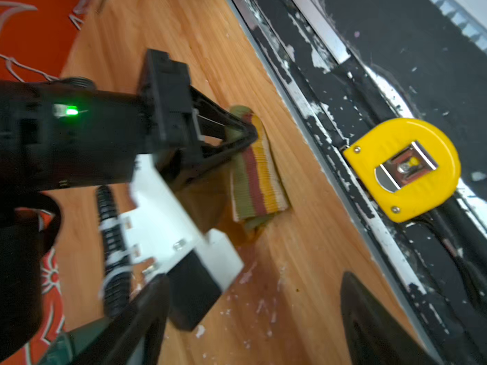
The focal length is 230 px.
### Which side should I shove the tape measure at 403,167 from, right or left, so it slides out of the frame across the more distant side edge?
right

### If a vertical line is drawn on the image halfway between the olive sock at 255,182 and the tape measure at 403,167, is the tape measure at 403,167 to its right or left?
right

